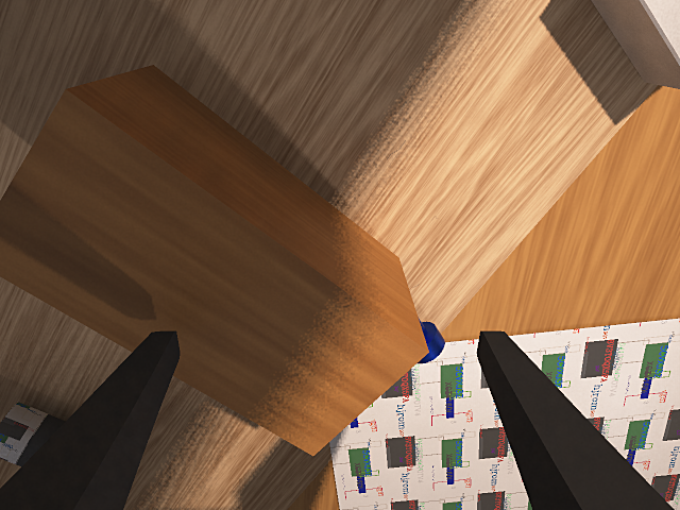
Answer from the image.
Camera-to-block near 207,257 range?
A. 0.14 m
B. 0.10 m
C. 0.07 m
A
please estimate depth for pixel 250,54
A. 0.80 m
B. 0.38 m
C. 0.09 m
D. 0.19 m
D
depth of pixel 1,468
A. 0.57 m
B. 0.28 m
B
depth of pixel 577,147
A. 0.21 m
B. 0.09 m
A
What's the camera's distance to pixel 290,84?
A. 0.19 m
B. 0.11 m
A
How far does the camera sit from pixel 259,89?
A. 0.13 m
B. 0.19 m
B
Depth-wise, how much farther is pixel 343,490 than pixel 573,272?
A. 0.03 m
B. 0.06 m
B
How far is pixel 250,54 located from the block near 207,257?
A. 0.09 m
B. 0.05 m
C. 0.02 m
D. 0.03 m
A
